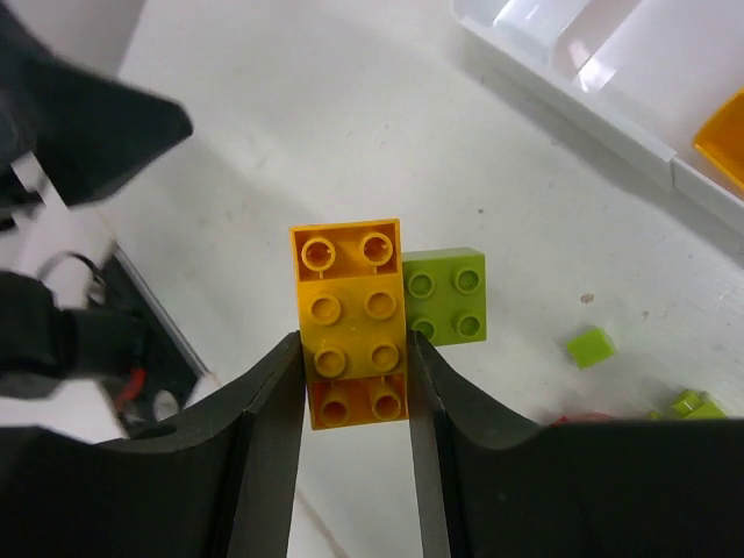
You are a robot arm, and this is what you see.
Query: For my lab report, what is the width of the green lego seen at <593, 345>?
Result: 0.017 m.
Query: The green brick seen at <443, 279> is how far from the camera?
A) 0.097 m
B) 0.062 m
C) 0.152 m
Result: C)
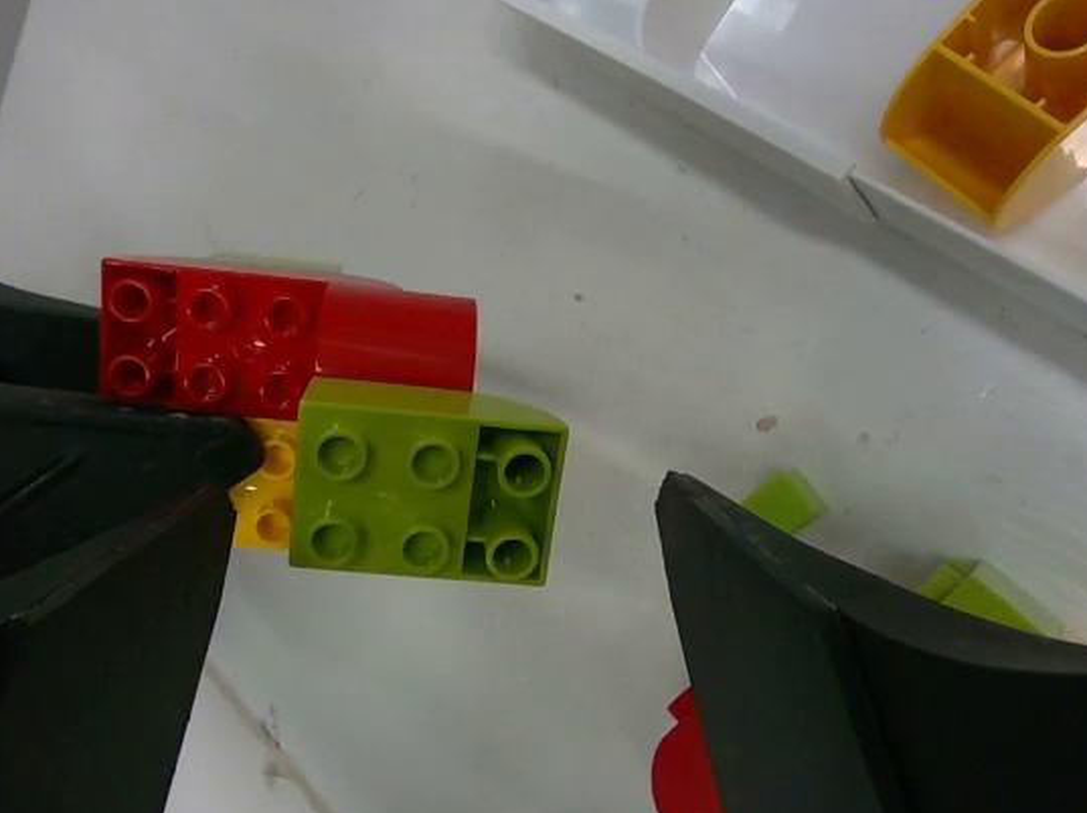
Query: For my lab report, what is the width of the lime green brick seen at <420, 482>?
A) 0.045 m
B) 0.009 m
C) 0.015 m
D) 0.026 m
Result: A)
Query: The lime green brick seen at <420, 482> is how far from the camera?
A) 0.069 m
B) 0.136 m
Result: B)
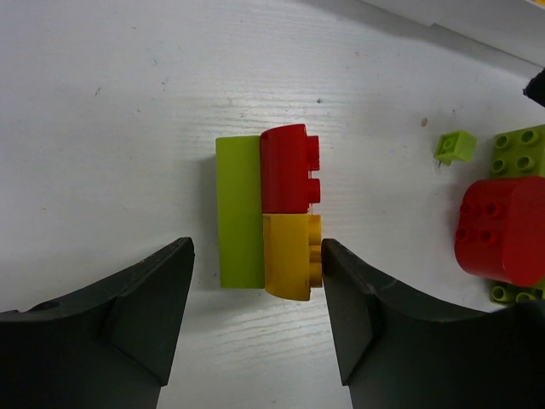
Query: For my lab report, what is the width of the tall green brick seen at <237, 152>?
A) 0.058 m
B) 0.102 m
C) 0.033 m
D) 0.018 m
Result: D)
Query: The tall green brick seen at <237, 152> is how far from the camera?
A) 0.134 m
B) 0.061 m
Result: A)
